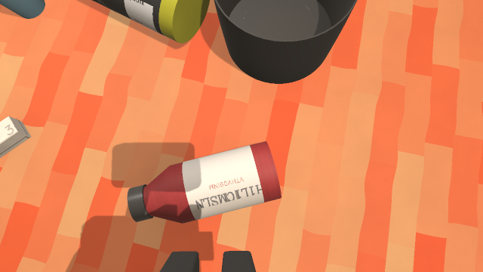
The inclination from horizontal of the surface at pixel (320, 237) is 0°.
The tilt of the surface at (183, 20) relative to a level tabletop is 90°.
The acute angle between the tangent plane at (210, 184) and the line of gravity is 83°.
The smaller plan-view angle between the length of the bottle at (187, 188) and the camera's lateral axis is 14°.
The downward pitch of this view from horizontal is 75°.
